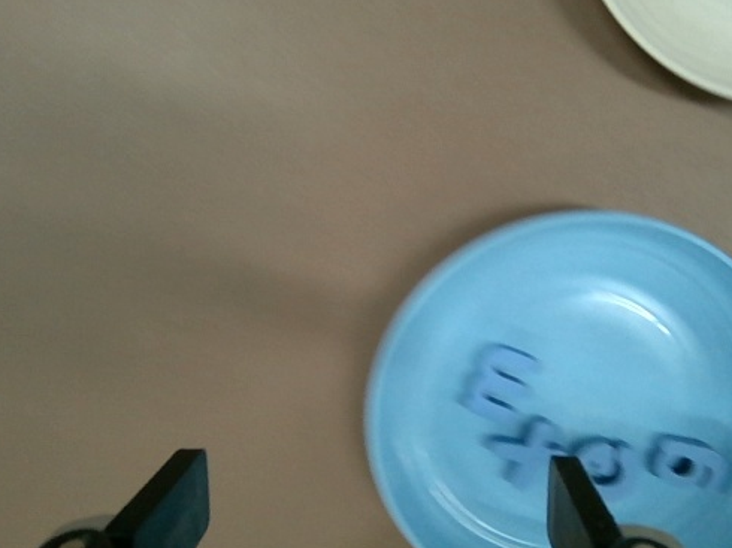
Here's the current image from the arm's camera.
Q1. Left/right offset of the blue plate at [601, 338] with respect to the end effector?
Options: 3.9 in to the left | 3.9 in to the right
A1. 3.9 in to the right

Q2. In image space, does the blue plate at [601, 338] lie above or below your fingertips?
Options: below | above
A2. above

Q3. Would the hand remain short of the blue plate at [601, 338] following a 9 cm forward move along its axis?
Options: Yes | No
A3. Yes

